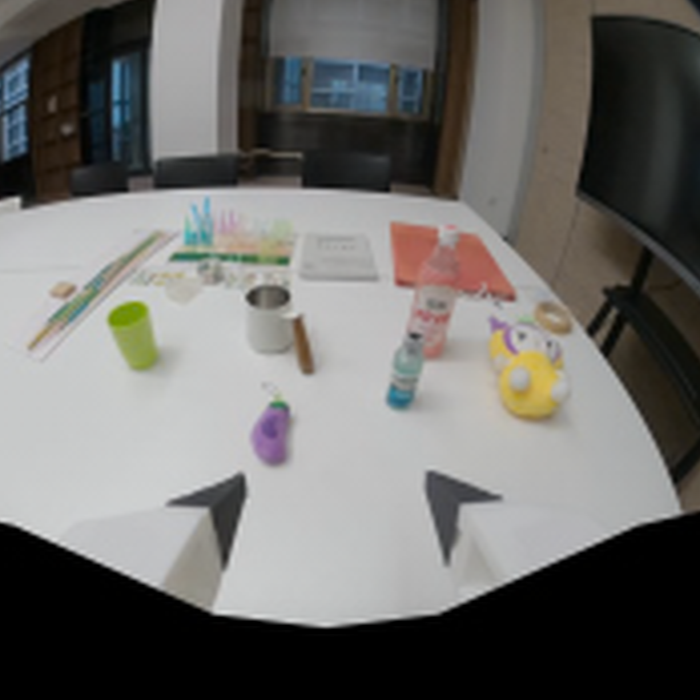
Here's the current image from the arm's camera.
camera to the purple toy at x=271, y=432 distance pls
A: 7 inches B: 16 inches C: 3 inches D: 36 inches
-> B
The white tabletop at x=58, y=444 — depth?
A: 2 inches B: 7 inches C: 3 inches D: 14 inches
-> D
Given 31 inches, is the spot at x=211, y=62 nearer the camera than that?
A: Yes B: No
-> B
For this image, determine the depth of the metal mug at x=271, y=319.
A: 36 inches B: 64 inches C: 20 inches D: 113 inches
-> C
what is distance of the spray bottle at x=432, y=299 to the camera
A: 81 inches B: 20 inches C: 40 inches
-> B
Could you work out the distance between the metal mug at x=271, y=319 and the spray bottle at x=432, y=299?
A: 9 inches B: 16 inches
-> A
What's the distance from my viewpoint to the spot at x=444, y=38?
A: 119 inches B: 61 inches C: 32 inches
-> A
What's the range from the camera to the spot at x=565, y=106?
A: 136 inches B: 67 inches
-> B
